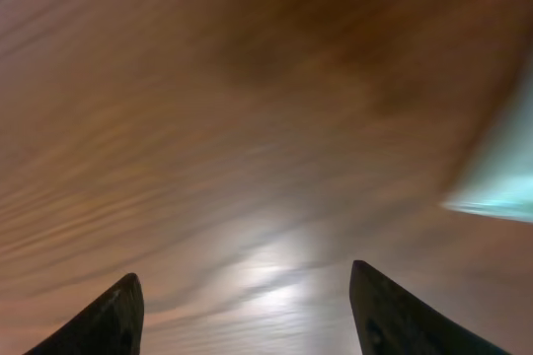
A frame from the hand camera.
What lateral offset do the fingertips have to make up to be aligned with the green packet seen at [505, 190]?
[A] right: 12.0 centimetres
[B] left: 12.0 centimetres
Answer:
A
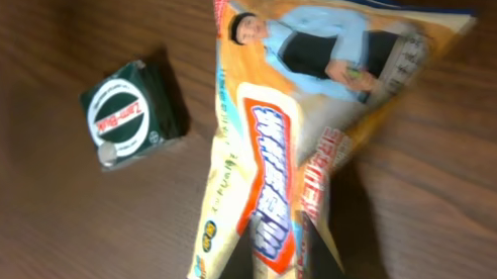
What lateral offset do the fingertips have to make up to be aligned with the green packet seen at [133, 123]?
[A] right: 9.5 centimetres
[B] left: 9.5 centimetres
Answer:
B
